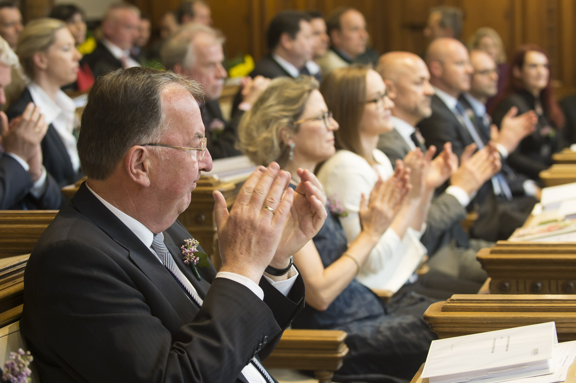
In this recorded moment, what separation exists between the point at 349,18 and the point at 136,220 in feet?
35.0

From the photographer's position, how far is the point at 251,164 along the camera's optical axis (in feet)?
17.5

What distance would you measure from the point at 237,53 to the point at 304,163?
1349 centimetres

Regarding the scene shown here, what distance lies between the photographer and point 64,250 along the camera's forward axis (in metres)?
2.36

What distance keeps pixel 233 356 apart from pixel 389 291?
258 centimetres

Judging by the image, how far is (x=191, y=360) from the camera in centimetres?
230

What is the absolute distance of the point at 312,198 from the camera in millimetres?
3047

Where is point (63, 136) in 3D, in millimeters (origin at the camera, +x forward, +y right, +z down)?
(6597, -1082, -265)

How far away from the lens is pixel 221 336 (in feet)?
7.72

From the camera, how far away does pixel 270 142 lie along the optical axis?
4.80 meters

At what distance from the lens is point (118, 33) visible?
13.1 meters

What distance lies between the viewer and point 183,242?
3.08 meters

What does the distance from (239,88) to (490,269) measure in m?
7.43

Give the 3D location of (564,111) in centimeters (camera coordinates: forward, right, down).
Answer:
(1450, 293, -85)

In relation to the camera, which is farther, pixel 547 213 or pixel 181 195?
pixel 547 213

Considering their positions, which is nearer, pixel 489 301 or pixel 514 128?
pixel 489 301

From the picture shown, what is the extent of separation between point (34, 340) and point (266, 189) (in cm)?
53

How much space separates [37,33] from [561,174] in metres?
2.63

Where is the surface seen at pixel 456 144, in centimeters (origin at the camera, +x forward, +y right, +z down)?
(850, 105, -29)

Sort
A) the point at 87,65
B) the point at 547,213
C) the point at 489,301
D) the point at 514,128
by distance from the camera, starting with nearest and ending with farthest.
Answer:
1. the point at 489,301
2. the point at 547,213
3. the point at 514,128
4. the point at 87,65

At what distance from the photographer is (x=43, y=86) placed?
6.61 m

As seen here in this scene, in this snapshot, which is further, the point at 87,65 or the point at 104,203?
the point at 87,65

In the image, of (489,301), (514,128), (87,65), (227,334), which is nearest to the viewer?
(227,334)
